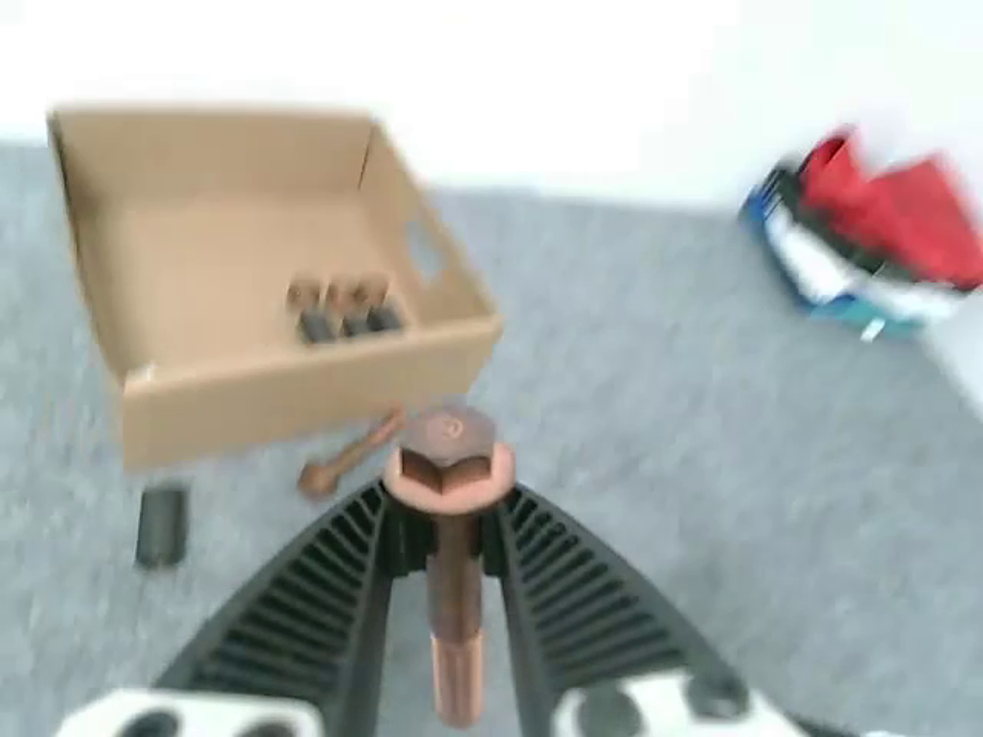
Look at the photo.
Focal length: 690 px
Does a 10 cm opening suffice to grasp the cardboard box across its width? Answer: no
